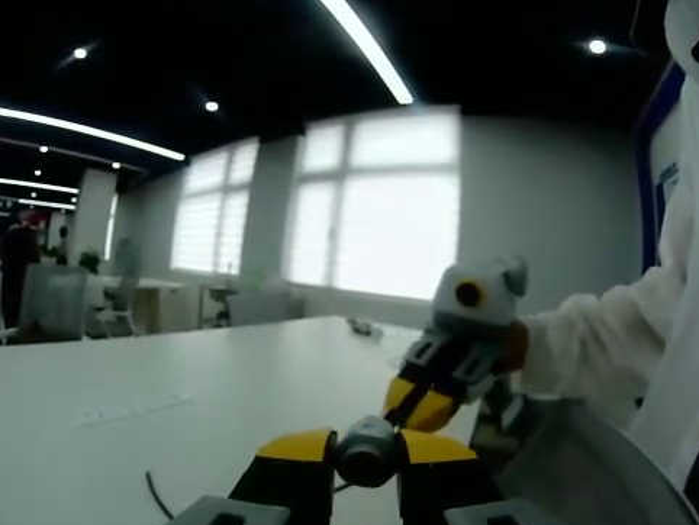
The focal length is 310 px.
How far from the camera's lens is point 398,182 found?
2.627 metres

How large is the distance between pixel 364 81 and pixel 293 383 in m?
2.822

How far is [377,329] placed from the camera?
1726 mm

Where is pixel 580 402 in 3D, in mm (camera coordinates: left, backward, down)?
(-218, -205, 127)

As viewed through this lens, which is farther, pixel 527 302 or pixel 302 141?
pixel 302 141

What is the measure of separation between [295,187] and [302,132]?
2.098 feet

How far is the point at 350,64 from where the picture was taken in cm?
241.2

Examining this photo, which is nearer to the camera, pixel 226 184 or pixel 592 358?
pixel 592 358

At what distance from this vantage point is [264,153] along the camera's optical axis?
3.350 meters

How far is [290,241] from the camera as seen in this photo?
307.3cm

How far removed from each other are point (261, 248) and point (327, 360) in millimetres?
2348

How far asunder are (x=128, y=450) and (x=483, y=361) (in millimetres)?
540

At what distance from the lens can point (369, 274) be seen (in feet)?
8.783

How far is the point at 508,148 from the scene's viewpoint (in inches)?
85.76

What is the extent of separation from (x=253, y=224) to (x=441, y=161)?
2082mm

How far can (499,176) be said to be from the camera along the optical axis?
2204 mm

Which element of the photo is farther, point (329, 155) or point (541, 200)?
point (329, 155)

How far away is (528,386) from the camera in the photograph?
28.1 cm

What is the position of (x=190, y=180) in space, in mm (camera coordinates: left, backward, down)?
(2346, -4014, -1253)

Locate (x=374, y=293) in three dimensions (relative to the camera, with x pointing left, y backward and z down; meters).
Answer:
(-0.218, -2.620, 0.266)

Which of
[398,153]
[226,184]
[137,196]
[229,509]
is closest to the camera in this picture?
[229,509]

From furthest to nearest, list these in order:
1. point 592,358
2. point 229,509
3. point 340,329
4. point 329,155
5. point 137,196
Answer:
point 137,196 > point 329,155 > point 340,329 > point 592,358 > point 229,509

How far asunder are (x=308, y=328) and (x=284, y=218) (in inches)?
67.05
